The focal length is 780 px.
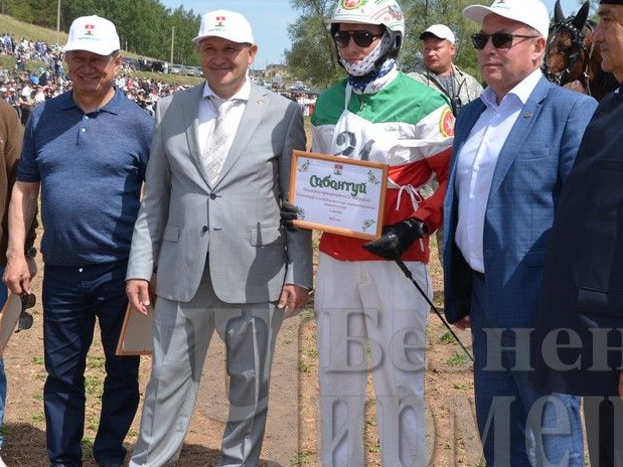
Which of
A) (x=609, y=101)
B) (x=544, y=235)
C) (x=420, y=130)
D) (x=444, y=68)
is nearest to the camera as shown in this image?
(x=609, y=101)

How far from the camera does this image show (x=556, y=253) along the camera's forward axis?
2.53m

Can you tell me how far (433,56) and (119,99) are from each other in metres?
3.93

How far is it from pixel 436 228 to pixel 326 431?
1233 mm

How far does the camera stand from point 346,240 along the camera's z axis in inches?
145

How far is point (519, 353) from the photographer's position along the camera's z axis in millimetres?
3043

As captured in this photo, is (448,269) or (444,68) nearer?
(448,269)

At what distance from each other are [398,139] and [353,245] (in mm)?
533

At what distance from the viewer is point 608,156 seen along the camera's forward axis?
2.36 meters

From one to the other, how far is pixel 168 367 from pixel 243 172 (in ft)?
3.32

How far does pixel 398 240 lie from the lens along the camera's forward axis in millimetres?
3428

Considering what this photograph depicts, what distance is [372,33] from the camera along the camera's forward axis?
11.7ft

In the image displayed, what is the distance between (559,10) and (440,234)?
2459 mm

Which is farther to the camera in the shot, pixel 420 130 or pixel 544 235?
pixel 420 130

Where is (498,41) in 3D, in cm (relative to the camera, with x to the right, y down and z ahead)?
(75, -77, 311)

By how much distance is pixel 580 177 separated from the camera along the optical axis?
246 cm

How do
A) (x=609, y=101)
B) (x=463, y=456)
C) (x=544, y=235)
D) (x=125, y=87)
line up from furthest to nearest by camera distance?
(x=125, y=87), (x=463, y=456), (x=544, y=235), (x=609, y=101)

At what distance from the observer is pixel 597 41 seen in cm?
250

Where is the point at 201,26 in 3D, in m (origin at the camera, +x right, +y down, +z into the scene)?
(-0.50, -0.95, 3.55)

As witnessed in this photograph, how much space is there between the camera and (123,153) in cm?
394

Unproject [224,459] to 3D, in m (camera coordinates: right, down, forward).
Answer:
(-0.44, 1.14, 4.01)

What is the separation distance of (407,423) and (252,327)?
2.85 ft

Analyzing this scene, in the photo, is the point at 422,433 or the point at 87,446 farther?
the point at 87,446
